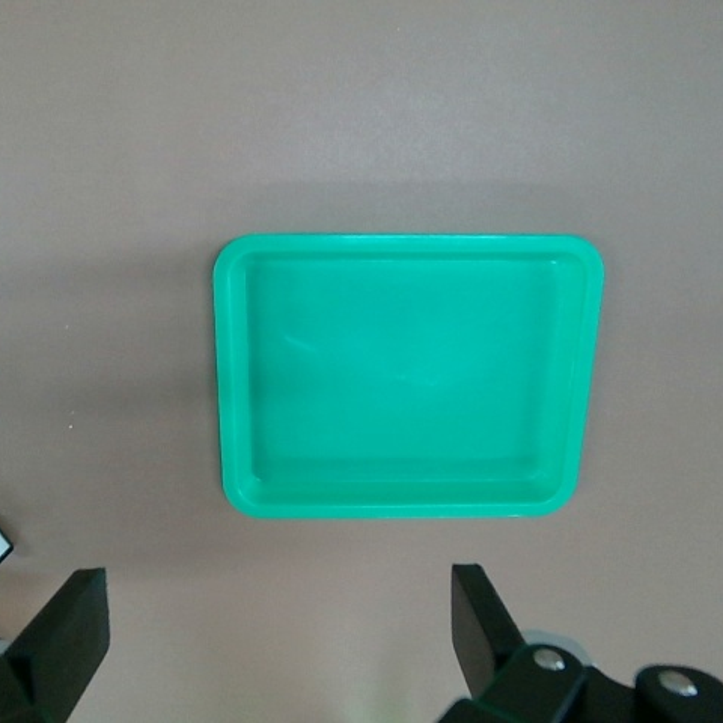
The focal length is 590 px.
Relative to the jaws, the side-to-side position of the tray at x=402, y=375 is 9.3 centimeters right.
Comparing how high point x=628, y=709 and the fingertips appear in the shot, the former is lower.
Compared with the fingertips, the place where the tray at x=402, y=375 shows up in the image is higher.
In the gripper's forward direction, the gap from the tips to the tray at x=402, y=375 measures 38.1 centimeters.
